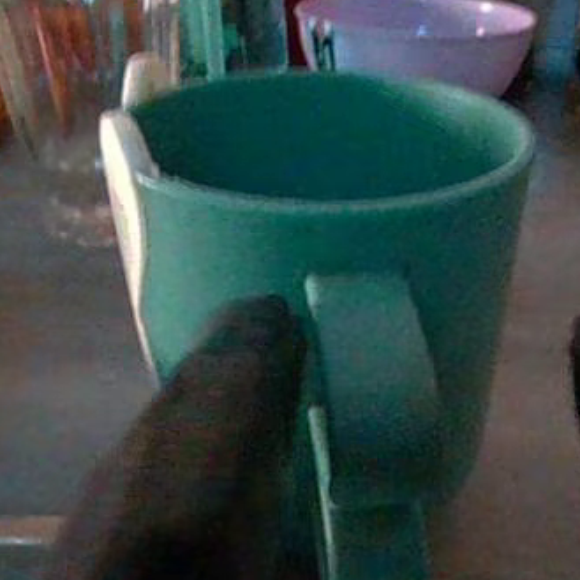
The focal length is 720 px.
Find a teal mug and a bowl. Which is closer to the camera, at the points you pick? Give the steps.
Teal mug: pixel (351, 224), depth ≈ 11.4 cm
Bowl: pixel (461, 39), depth ≈ 37.1 cm
Depths: 11.4 < 37.1
Closer to the camera: teal mug
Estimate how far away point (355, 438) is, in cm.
8.8
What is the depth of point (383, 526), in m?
0.100
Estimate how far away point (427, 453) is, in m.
0.090
